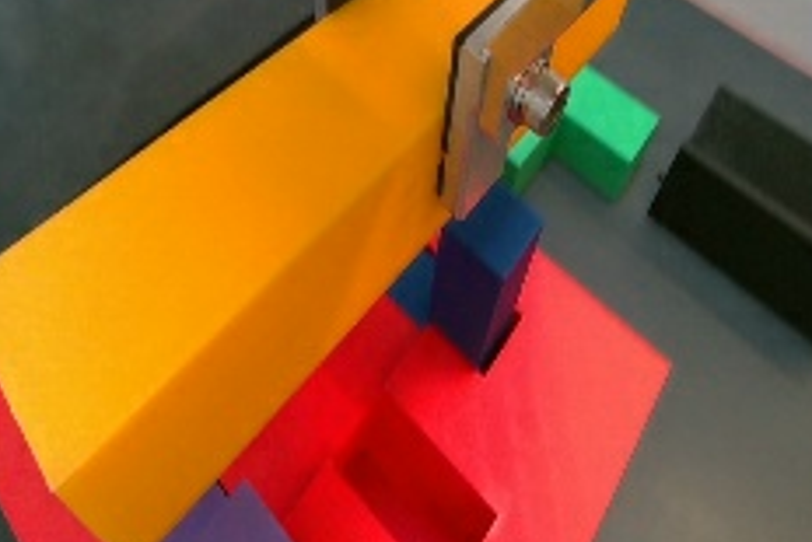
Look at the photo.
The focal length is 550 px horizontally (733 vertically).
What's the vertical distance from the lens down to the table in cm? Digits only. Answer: 27.7
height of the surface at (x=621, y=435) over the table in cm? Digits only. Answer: 5.4
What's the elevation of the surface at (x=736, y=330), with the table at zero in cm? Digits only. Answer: 0.0
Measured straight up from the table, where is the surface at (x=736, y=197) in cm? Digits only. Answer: 4.4
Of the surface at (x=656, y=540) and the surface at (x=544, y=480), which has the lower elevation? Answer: surface at (x=656, y=540)
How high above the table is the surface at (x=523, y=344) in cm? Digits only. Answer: 5.4
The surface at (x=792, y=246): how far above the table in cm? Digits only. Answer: 4.0
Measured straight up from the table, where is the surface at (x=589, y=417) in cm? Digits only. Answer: 5.4
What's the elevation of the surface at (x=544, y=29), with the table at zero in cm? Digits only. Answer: 21.3
